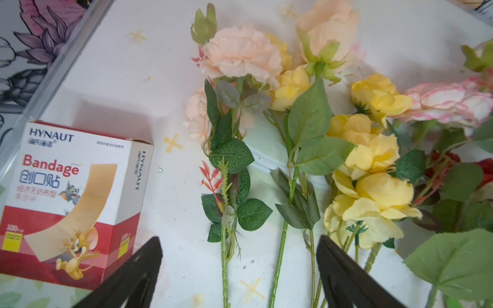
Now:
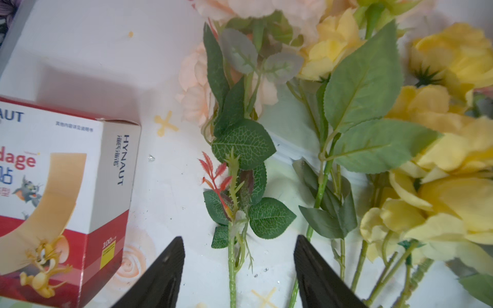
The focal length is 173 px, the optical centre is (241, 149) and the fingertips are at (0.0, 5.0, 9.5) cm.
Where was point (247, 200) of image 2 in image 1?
[235, 198]
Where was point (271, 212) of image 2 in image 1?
[254, 210]
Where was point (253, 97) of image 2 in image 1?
[237, 123]
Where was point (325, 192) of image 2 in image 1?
[295, 193]
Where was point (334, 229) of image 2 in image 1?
[302, 221]
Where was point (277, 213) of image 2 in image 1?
[258, 210]
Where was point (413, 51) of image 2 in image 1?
[351, 90]
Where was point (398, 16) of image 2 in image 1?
[334, 69]
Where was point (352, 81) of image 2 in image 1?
[303, 112]
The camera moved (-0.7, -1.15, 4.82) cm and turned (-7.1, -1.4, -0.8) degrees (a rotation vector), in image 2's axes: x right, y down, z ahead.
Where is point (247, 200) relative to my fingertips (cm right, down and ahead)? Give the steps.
In image 1: (235, 198)
Lens distortion: small
Corrected for the turn = (235, 198) rotated by (7.1, 1.4, 0.8) degrees = (239, 175)
Shift in y = 175 - 200 = -25 px
Pixels from centre = 175 - 149 = 26 px
Depth = (focal length * move down - pixels from centre * move ahead) / shift = (173 * (-1.15) - 26 * 4.82) / (-25) = (-198.95 - 125.32) / (-25) = -324.27 / (-25) = 13.0 cm
Right of the camera: about 0.5 cm
Down from the camera: about 3.6 cm
From the fingertips = (right, down, depth) - fingertips = (0.5, 3.6, 13.0) - (0.0, 5.0, 9.5) = (0.5, -1.4, 3.5) cm
Between the fingers? no
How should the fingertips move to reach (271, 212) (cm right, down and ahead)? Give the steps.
In image 1: (254, 210)
Lens distortion: small
Corrected for the turn = (254, 210) rotated by (7.1, 1.4, 0.8) degrees = (257, 187)
Shift in y = 187 - 212 = -25 px
Pixels from centre = 187 - 149 = 38 px
Depth = (focal length * move down - pixels from centre * move ahead) / shift = (173 * (-1.15) - 38 * 4.82) / (-25) = (-198.95 - 183.16) / (-25) = -382.11 / (-25) = 15.3 cm
Right of the camera: about 2.6 cm
Down from the camera: about 5.3 cm
From the fingertips = (right, down, depth) - fingertips = (2.6, 5.3, 15.3) - (0.0, 5.0, 9.5) = (2.6, 0.3, 5.8) cm
Between the fingers? no
